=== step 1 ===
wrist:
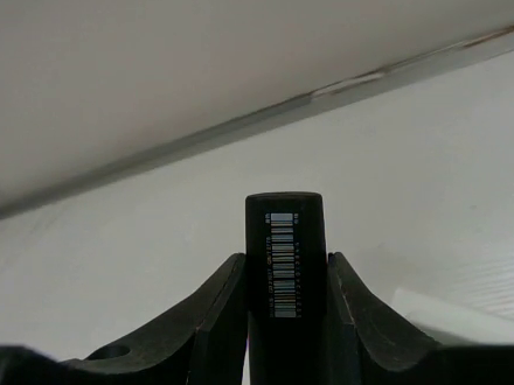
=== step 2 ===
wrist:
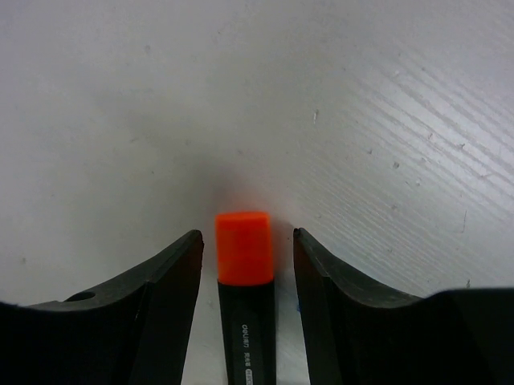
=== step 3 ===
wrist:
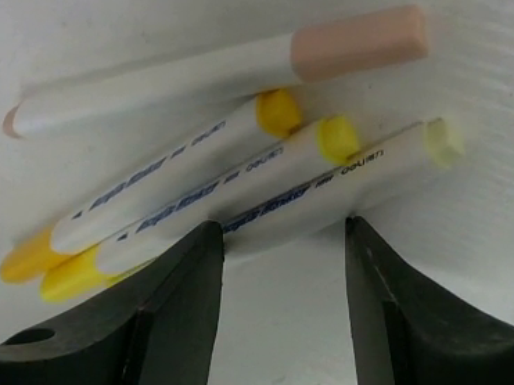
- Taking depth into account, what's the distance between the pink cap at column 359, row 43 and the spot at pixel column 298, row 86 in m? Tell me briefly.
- Looks like 0.023m.
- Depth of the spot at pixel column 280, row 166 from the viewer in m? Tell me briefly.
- Roughly 0.139m.
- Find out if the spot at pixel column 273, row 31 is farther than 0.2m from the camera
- No.
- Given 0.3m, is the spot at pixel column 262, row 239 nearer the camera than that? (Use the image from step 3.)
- Yes.
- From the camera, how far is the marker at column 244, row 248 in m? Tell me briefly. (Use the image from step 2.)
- It's about 0.143m away.
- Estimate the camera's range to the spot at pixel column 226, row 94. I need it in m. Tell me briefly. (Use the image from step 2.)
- Close to 0.153m.
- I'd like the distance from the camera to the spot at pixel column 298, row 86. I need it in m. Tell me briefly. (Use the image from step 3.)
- Somewhere near 0.136m.
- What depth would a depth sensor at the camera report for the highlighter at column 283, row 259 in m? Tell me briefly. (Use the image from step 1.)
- 0.133m, roughly.
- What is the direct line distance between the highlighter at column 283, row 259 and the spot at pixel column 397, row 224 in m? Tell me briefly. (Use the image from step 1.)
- approx 0.287m
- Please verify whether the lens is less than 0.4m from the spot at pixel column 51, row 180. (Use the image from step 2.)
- Yes.
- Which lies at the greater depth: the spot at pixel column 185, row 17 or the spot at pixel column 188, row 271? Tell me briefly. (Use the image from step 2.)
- The spot at pixel column 185, row 17, I'd say.
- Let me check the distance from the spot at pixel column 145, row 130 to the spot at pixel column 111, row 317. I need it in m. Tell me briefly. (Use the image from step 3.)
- Close to 0.082m.
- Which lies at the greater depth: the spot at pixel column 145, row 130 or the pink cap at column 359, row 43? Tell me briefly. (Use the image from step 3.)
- I'd go with the spot at pixel column 145, row 130.
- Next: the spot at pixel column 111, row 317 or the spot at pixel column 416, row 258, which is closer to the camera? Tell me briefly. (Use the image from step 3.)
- I'd say the spot at pixel column 111, row 317.
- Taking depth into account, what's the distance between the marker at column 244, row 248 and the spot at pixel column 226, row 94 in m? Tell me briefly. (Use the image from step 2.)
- Approximately 0.074m.
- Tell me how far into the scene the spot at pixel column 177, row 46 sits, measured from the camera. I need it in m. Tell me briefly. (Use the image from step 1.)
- Depth: 0.475m.
